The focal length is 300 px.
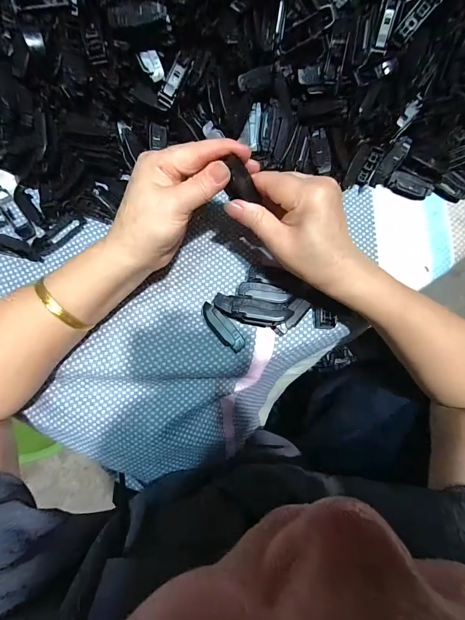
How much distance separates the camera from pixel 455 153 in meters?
0.32

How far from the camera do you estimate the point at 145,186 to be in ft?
0.70

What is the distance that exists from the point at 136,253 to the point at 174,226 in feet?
0.11

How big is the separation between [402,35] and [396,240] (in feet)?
0.66

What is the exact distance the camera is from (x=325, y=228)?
216 mm

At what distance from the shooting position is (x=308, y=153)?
1.046 feet

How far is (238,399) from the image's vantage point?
0.37m

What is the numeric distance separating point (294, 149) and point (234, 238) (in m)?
0.11

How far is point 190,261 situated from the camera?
313 millimetres

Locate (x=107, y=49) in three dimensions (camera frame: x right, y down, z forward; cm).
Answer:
(-10.8, -22.5, 26.1)

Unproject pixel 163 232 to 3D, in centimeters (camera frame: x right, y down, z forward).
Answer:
(-4.9, -5.5, 21.6)

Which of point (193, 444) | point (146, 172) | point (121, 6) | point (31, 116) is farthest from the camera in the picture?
point (193, 444)

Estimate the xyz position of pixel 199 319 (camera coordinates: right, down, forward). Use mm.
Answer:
(-32, 10, 299)

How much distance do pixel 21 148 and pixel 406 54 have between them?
15.25 inches

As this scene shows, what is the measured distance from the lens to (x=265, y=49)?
29.2 cm

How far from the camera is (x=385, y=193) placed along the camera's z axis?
367 millimetres

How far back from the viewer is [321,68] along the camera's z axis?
30.4 cm

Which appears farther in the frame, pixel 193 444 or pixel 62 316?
pixel 193 444

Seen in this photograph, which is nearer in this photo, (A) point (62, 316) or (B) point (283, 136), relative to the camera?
(A) point (62, 316)

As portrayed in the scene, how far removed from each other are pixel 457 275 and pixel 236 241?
1.33 meters

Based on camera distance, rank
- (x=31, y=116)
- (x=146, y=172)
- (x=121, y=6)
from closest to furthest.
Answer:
(x=146, y=172), (x=121, y=6), (x=31, y=116)

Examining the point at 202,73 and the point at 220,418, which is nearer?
the point at 202,73

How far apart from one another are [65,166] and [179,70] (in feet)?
0.46
